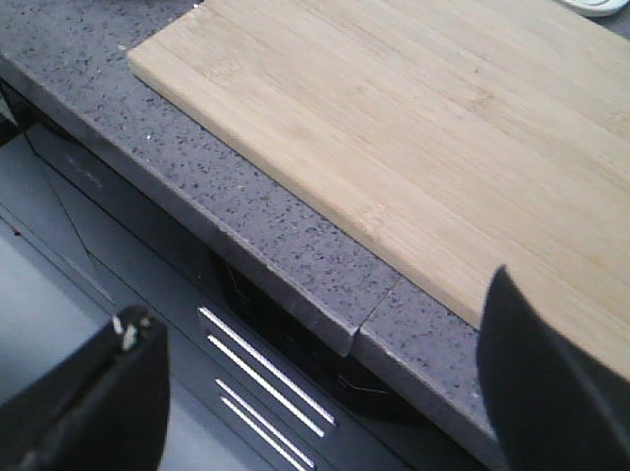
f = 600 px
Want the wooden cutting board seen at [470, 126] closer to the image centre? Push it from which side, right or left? right
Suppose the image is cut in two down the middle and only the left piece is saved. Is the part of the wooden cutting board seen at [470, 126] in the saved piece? no
